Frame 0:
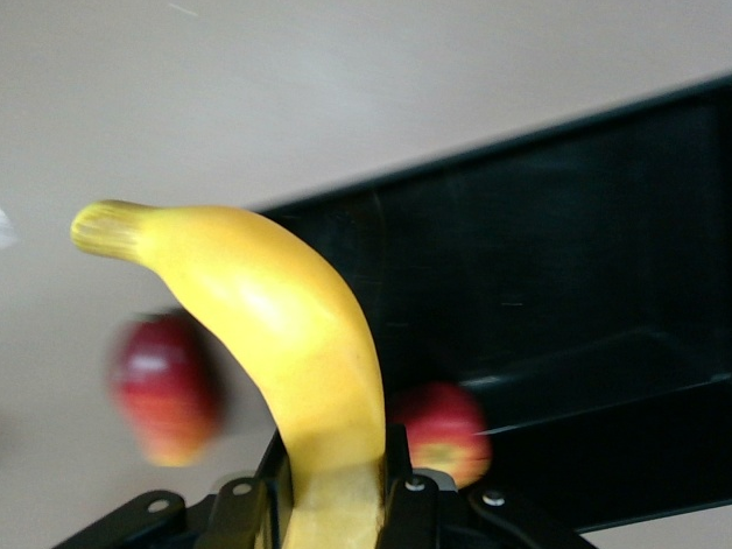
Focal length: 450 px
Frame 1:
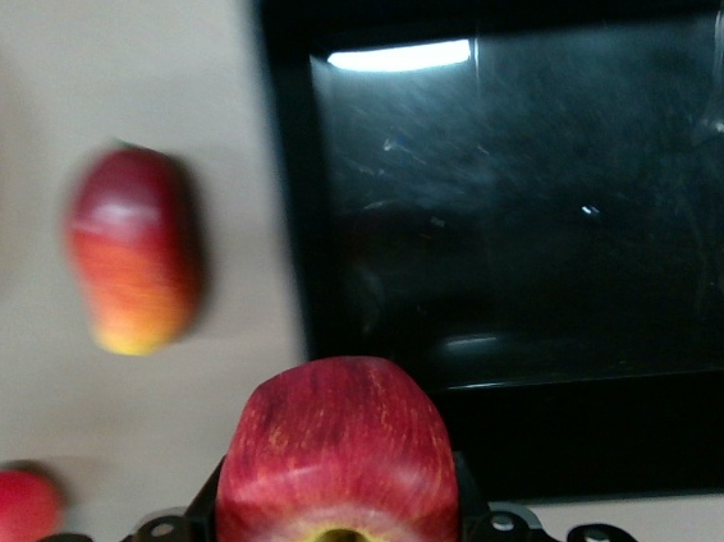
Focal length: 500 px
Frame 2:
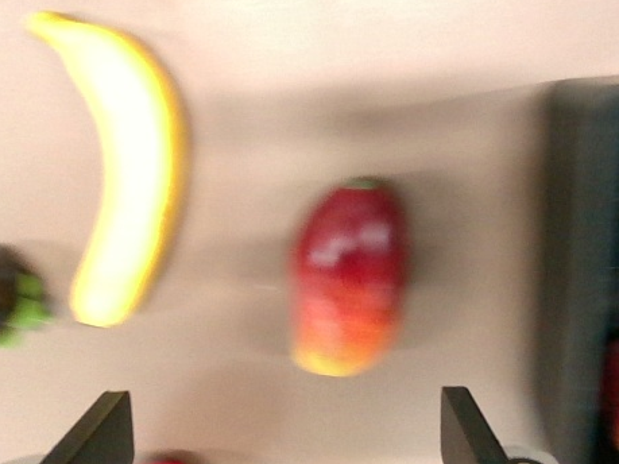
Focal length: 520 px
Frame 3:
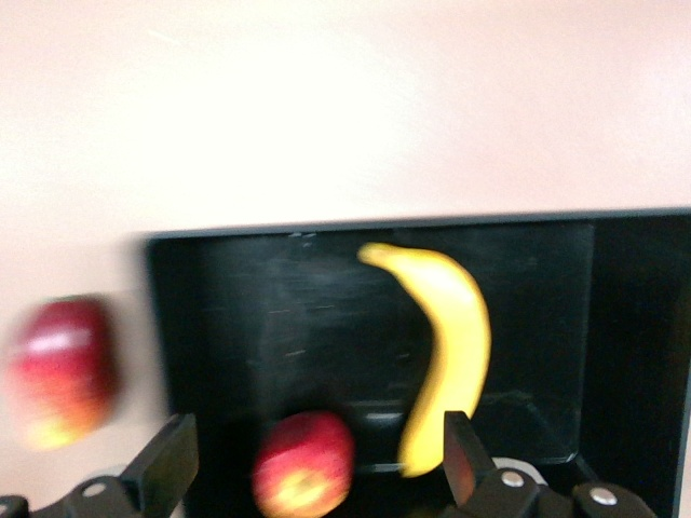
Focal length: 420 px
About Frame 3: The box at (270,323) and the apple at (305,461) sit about 4.3 inches from each other.
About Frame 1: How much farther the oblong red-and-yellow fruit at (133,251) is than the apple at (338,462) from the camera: 5.2 inches.
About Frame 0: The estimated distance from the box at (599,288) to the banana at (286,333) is 11.3 inches.
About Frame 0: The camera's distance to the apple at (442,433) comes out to 11.4 inches.
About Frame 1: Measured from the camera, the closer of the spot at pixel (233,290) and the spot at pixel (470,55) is the spot at pixel (470,55).
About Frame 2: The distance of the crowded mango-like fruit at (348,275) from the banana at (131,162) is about 5.2 inches.
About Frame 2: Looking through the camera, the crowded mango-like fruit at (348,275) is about 10.7 inches away.
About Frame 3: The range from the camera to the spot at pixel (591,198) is 12.8 inches.
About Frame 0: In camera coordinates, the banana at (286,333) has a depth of 4.9 inches.
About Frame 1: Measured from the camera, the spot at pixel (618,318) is 11.9 inches away.
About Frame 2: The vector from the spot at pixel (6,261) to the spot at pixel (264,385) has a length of 7.5 inches.
